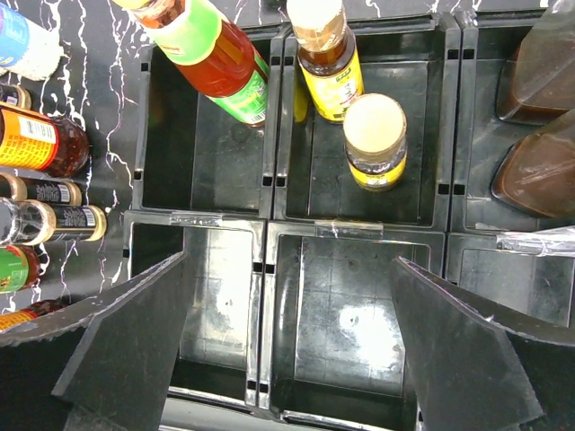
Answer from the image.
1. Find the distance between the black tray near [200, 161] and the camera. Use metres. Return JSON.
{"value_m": 0.354}
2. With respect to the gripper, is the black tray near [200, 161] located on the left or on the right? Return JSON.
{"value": "left"}
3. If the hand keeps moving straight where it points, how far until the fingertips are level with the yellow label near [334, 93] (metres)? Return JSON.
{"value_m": 0.148}
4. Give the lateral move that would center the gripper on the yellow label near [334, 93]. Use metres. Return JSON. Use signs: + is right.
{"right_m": 0.033}
